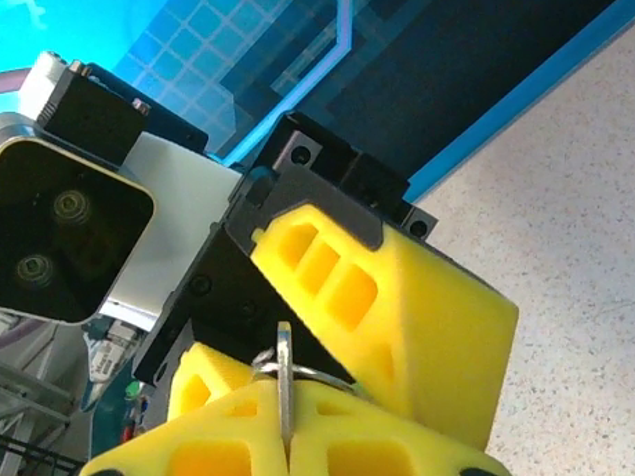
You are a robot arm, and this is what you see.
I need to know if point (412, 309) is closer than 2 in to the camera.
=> No.
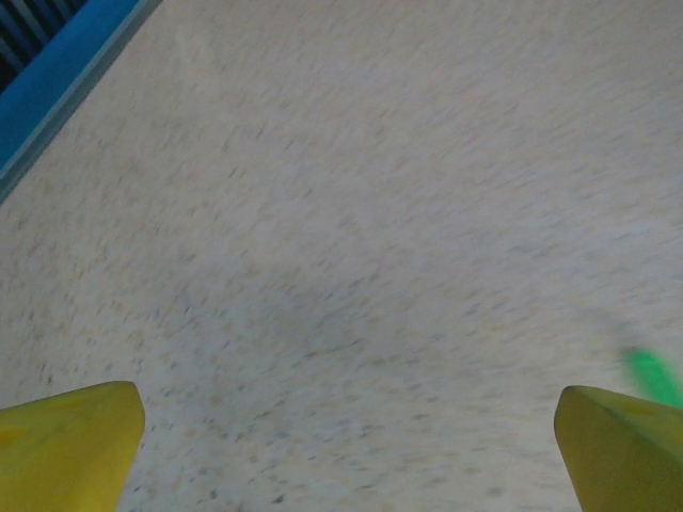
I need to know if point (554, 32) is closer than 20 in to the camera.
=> Yes.
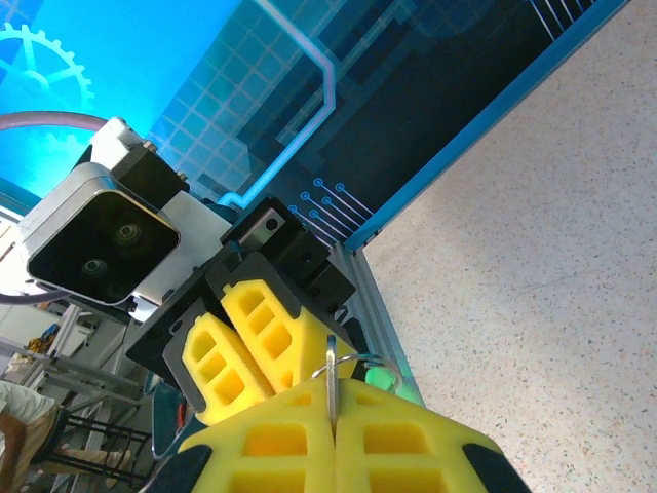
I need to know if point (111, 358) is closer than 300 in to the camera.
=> Yes.
